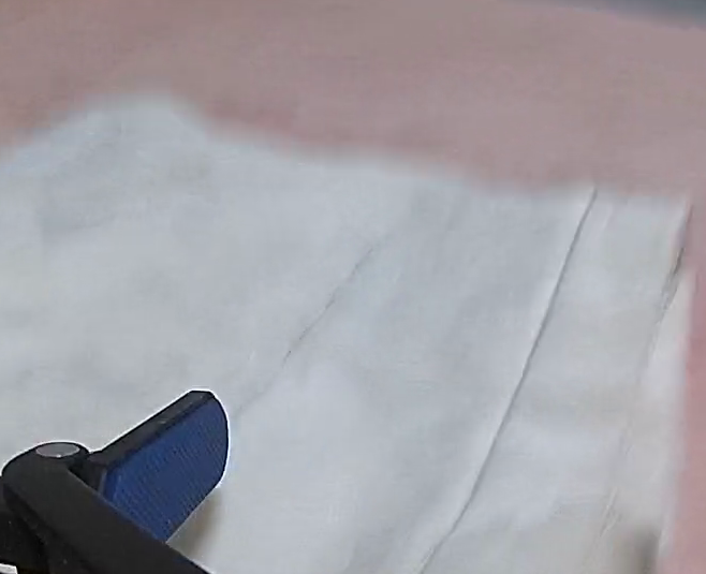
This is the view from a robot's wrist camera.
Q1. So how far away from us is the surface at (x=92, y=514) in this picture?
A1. 8.4 cm.

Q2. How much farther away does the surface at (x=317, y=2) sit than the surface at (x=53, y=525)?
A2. 56.3 cm.

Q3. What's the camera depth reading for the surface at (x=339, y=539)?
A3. 17.7 cm.

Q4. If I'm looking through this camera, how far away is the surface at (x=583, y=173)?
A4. 40.3 cm.

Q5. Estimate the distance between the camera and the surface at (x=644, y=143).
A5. 44.2 cm.

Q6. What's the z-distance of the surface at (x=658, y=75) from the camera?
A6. 55.3 cm.

